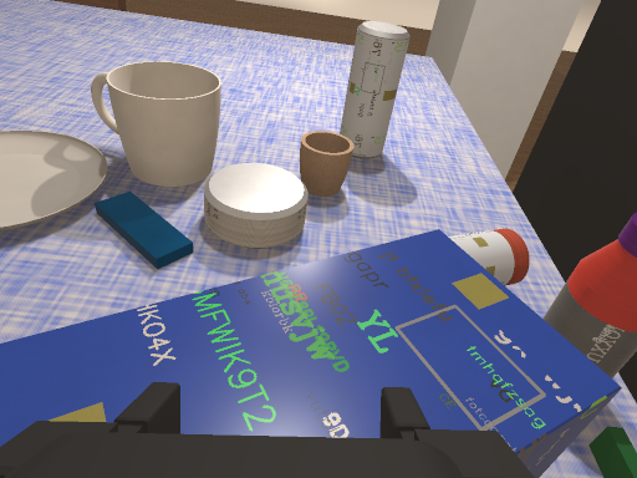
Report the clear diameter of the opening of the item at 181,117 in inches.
4
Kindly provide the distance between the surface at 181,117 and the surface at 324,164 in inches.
5
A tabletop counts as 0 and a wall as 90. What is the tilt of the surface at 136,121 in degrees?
86
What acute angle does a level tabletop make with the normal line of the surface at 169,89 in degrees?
4
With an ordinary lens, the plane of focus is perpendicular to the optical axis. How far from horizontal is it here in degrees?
53
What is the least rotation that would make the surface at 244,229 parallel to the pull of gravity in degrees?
0
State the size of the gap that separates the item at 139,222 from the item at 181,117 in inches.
1
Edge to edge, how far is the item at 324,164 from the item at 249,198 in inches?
1
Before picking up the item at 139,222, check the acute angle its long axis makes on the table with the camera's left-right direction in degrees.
42
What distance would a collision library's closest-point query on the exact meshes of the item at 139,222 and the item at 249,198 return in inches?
1
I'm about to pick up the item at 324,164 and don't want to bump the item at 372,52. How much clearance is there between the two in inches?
2
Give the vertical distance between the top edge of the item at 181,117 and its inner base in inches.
3
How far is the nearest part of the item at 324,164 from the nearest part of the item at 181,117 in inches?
3
